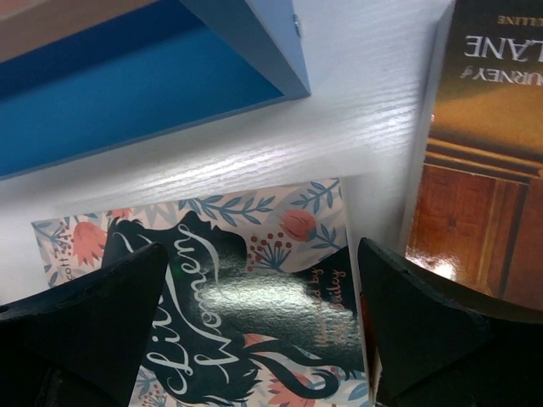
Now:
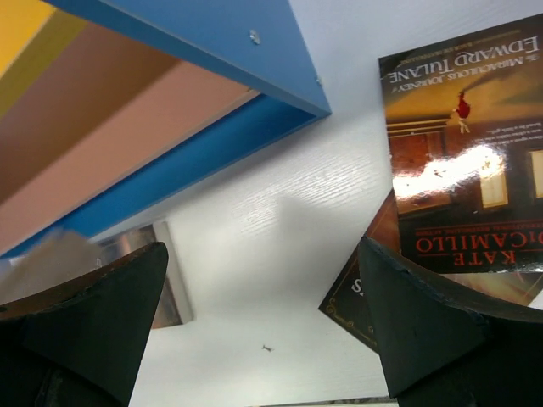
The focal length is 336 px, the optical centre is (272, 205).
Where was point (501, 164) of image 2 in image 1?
out of view
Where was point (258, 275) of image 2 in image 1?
hidden
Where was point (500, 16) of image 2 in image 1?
out of view
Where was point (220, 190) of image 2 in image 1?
[77, 194]
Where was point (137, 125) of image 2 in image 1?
out of view
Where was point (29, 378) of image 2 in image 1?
on the gripper
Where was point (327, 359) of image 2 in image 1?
out of view
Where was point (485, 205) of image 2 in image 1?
out of view
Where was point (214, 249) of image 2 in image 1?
hidden
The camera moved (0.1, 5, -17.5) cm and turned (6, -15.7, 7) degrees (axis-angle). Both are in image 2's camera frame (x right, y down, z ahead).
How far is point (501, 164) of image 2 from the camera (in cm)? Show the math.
In image 1: out of view, so can't triangulate
Depth by eye ≈ 27.1 cm
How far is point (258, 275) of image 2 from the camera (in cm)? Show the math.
In image 1: hidden, so can't triangulate
Depth by eye ≈ 41.5 cm
